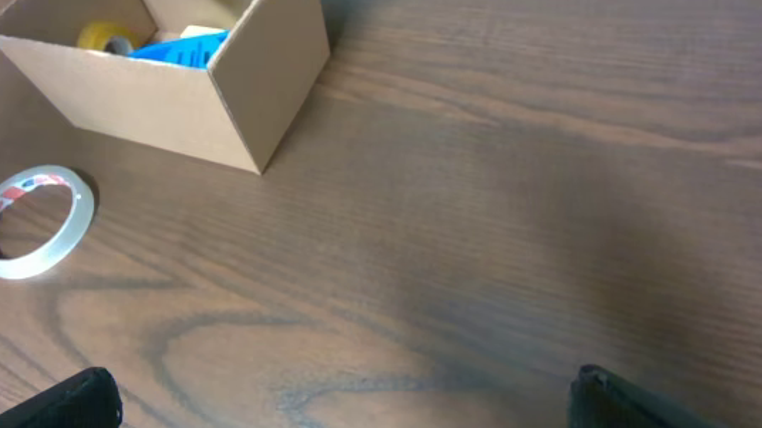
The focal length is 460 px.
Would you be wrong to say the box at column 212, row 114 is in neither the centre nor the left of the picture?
Yes.
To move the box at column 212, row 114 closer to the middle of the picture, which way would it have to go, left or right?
Right.
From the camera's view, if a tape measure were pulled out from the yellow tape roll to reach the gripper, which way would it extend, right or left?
Right.
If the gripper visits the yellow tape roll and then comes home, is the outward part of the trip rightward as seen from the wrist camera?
No.
